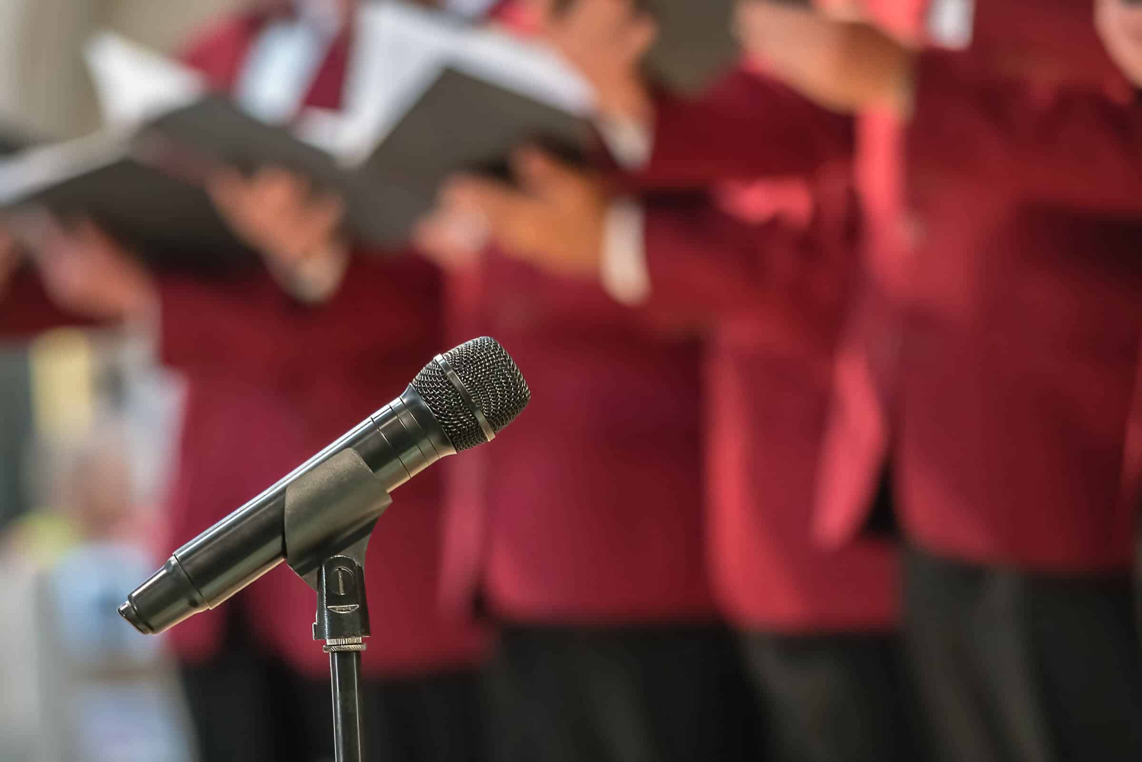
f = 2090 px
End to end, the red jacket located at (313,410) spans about 63.8 cm.
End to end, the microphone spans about 23.8 cm.
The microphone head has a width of 5.0 cm.
